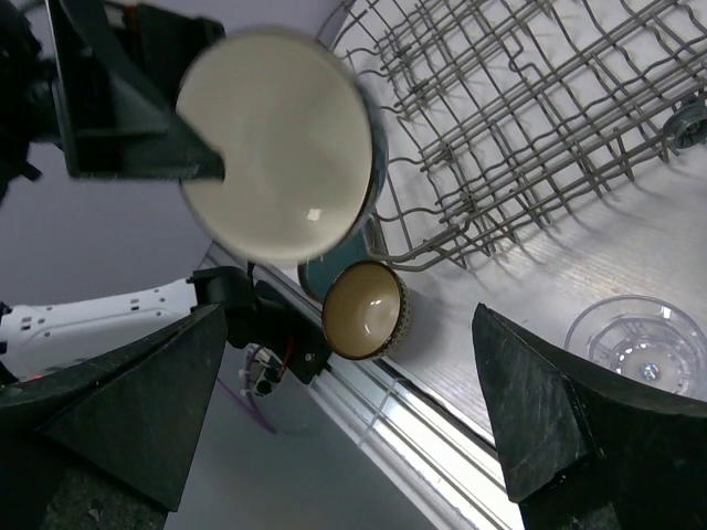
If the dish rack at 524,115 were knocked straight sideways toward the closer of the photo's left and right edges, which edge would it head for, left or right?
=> Right
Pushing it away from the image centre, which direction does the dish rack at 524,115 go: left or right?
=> Right
